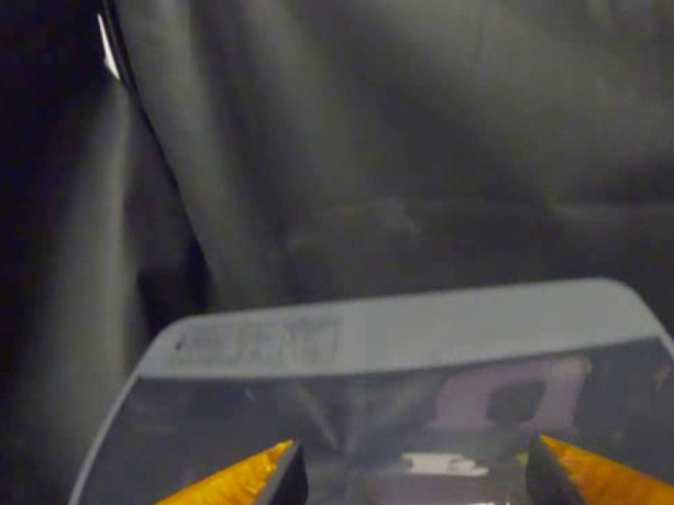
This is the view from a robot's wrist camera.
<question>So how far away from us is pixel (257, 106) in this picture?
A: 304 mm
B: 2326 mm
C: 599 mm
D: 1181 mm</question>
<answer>A: 304 mm</answer>
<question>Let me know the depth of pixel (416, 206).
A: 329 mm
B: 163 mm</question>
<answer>A: 329 mm</answer>
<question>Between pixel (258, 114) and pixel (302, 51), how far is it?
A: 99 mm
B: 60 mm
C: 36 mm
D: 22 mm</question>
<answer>B: 60 mm</answer>
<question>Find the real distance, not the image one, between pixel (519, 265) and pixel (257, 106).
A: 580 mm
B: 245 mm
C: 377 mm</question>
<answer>B: 245 mm</answer>
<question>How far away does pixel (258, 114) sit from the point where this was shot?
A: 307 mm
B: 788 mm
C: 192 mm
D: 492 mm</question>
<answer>A: 307 mm</answer>
